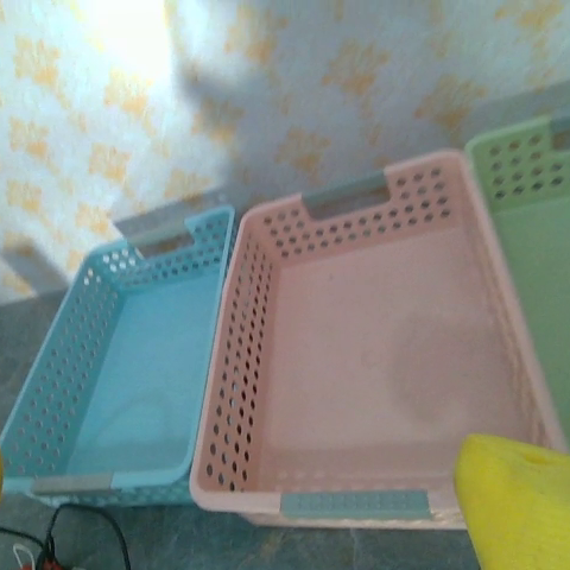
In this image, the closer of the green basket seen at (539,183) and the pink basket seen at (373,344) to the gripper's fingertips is the pink basket.
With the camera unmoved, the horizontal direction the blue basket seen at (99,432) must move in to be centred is right.
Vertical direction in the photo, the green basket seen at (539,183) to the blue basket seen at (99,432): down.
